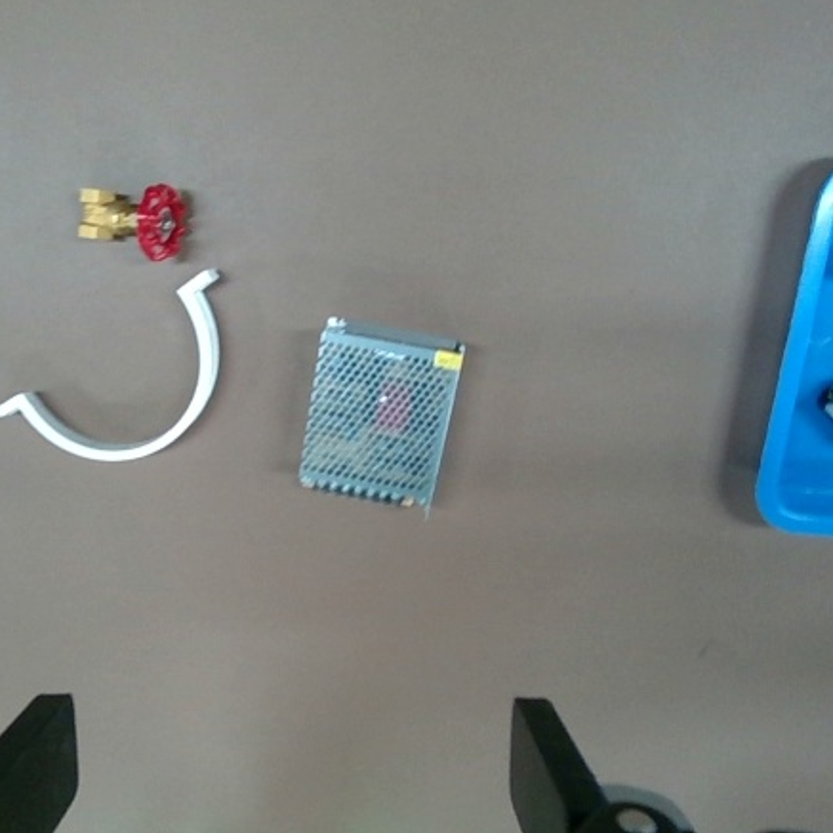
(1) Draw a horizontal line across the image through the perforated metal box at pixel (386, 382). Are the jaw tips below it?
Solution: yes
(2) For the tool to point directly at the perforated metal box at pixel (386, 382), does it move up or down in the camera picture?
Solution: up
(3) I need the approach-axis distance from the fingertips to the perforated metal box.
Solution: 36.3 centimeters
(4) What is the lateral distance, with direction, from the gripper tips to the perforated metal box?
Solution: 4.2 centimeters right
